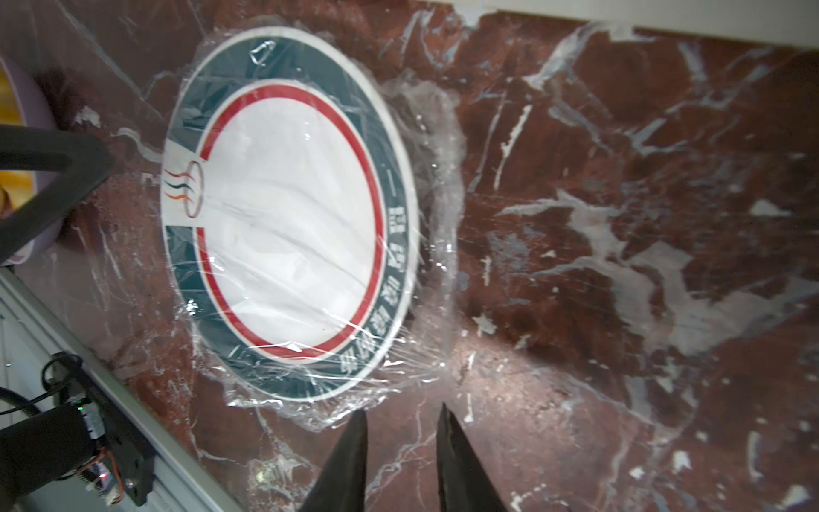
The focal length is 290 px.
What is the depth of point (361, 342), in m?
0.154
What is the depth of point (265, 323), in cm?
18.4
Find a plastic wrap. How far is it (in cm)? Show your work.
Position in the image: (314, 189)
Opposite edges: (292, 419), (325, 40)
Apparent size = √((325 − 292)² + (419 − 40)²) = 380 px
Physical size ≈ 21.0 cm
Depth = focal length × physical size ÷ apparent size = 290 × 21.0 ÷ 380 = 16.0 cm
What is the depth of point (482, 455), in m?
0.139
